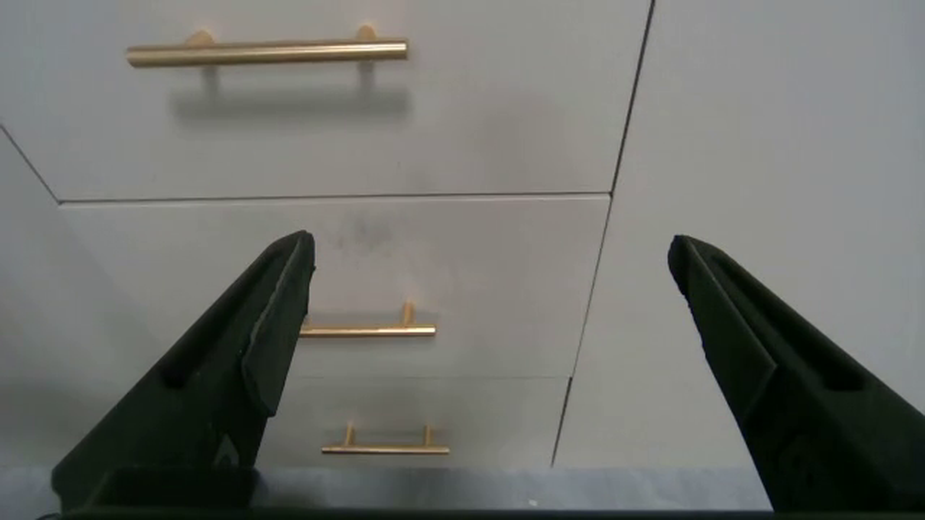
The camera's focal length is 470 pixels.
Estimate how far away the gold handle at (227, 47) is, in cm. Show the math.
Actual size ~ 13.9 cm
Edges: (127, 50), (406, 42)
Apparent size = sqrt((406 - 127)**2 + (50 - 42)**2) = 279 px
Distance from the camera = focal length * actual size / apparent size = 470 * 13.9 / 279 = 23.4 cm
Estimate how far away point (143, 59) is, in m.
0.23
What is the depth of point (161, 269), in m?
0.37
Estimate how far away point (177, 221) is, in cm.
33.4
